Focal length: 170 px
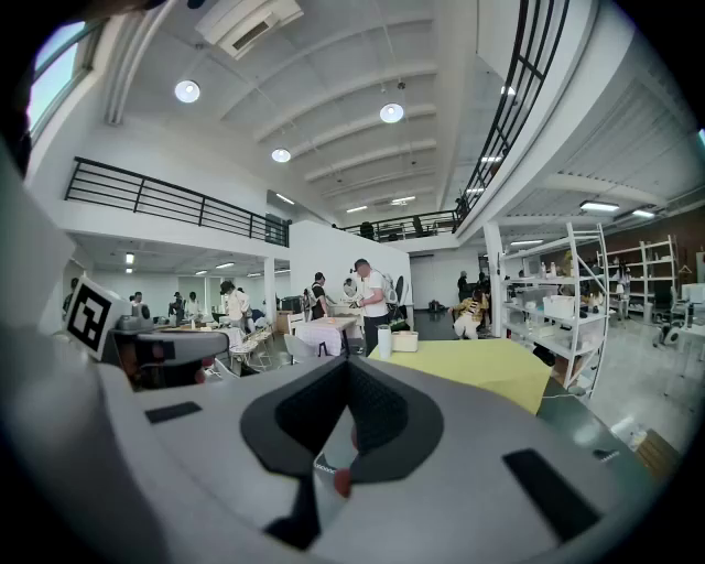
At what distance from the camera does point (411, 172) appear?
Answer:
about 6.6 metres
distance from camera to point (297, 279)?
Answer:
about 5.6 metres
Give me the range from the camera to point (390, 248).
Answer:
about 4.5 metres
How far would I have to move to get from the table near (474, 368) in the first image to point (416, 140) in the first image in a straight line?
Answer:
about 7.2 metres
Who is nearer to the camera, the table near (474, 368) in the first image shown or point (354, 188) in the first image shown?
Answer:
the table near (474, 368) in the first image shown
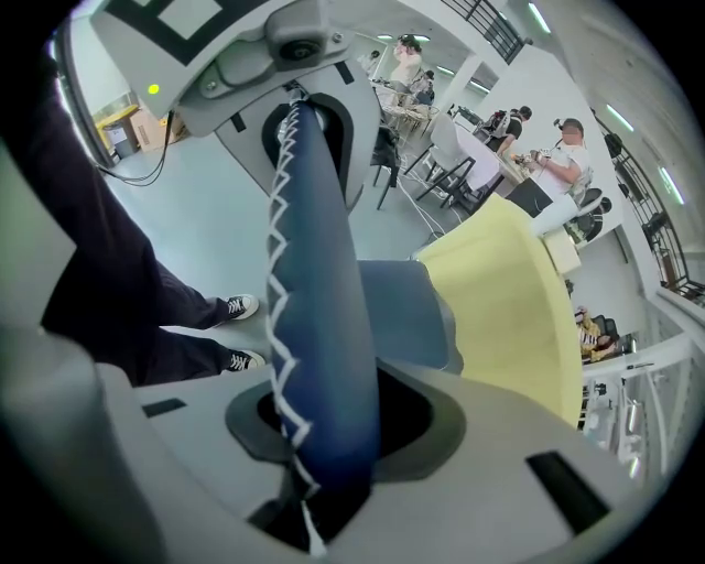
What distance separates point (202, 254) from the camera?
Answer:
about 0.8 metres
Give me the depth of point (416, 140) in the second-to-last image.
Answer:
about 5.0 metres
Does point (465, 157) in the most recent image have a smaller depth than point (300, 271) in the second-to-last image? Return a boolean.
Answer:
true
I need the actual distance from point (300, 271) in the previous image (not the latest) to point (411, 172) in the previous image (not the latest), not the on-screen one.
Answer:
about 6.5 metres
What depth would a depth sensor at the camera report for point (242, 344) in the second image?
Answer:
about 0.7 metres
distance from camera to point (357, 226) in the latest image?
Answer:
about 1.2 metres
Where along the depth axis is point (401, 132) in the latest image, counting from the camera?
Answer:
about 2.4 metres
